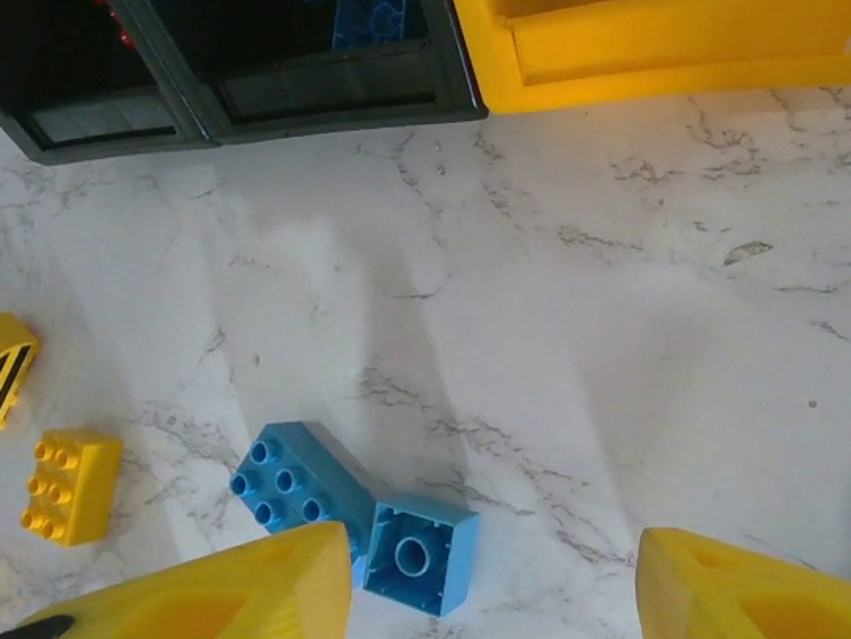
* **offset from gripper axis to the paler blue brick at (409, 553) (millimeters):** left 29, down 89
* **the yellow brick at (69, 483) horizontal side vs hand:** left
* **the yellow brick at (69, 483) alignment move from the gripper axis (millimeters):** left 196, down 115
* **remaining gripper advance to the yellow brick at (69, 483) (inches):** 6.0
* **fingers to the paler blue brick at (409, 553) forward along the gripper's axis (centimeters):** 8.9
